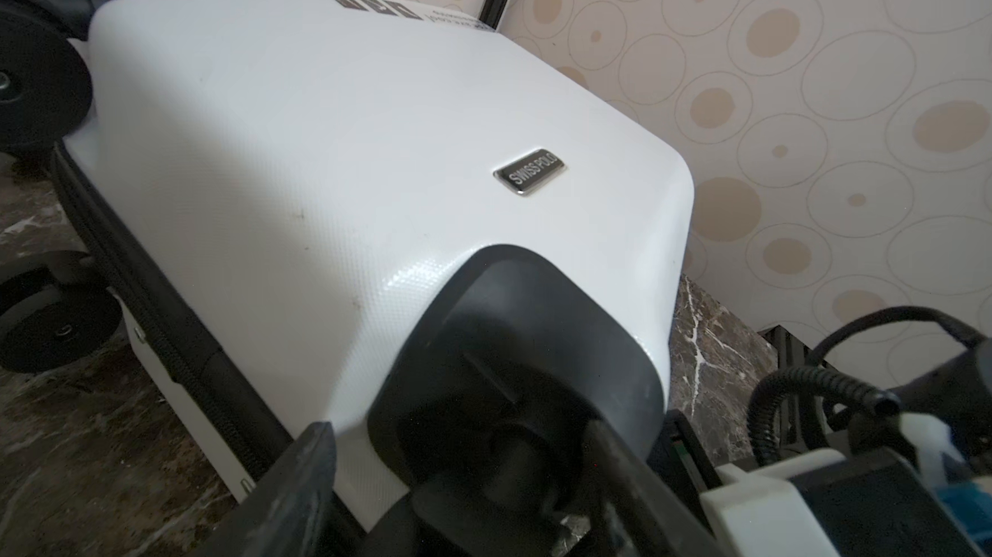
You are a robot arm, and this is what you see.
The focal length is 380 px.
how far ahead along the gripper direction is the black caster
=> ~10.8 cm
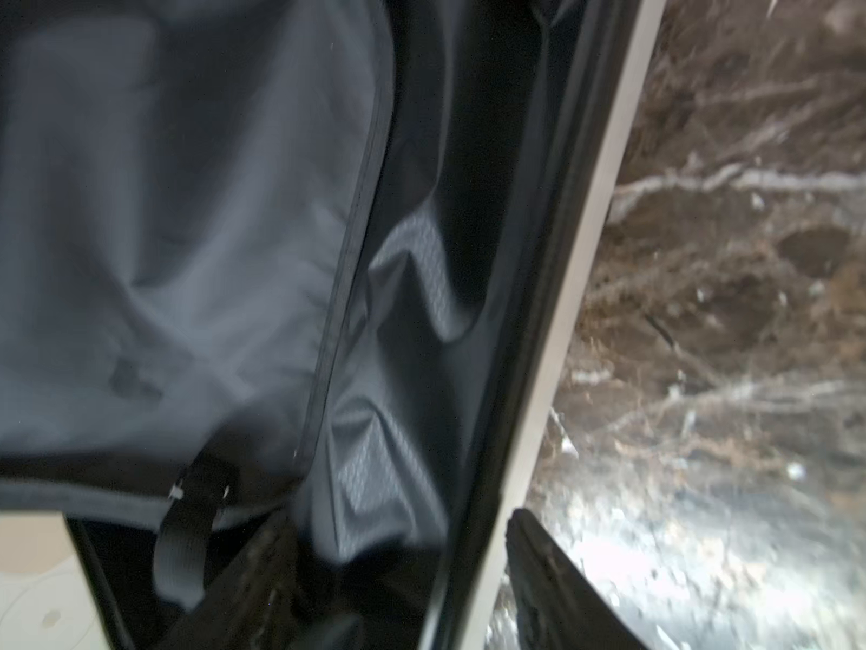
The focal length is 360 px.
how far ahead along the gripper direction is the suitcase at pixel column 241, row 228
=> ~12.8 cm
